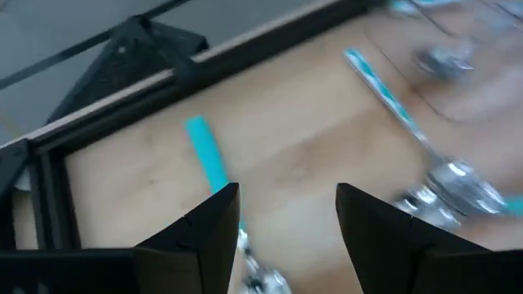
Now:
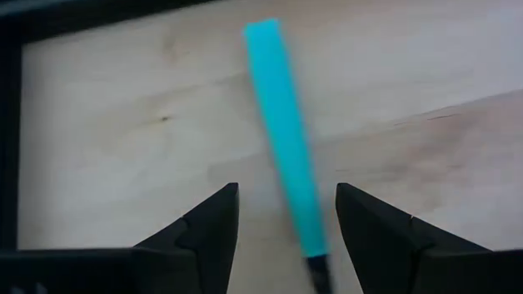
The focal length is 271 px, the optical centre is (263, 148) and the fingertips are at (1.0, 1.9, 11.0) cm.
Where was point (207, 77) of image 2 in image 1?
[171, 153]
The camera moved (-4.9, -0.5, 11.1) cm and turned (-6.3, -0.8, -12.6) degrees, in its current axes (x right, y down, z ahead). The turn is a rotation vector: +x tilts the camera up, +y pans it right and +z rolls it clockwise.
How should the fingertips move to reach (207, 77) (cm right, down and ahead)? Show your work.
Match in image 1: (171, 153)
Lens distortion: small
With the camera's turn undone = (171, 153) rotated by (6.3, 0.8, 12.6) degrees = (179, 104)
Parallax in x = 179 − 207 = -28 px
Pixels from centre = 179 − 263 = -84 px
Depth = (focal length × move right − pixels from centre × move ahead) / parallax = (271 × (-4.9) − (-84) × 11.1) / (-28) = (-1327.9 − (-932.4)) / (-28) = -395.5 / (-28) = 14.1 cm
Right of the camera = (x − centre x) × depth / focal length = (207 − 263) × 14.1 / 271 = -2.9 cm
Down from the camera = (y − centre y) × depth / focal length = (77 − 148) × 14.1 / 271 = -3.7 cm
From the fingertips = (right, down, depth) − fingertips = (-2.9, -3.7, 14.1) − (1.0, 1.9, 11.0) = (-3.9, -5.6, 3.1) cm
If I closed now, would that point be between the fingertips? no
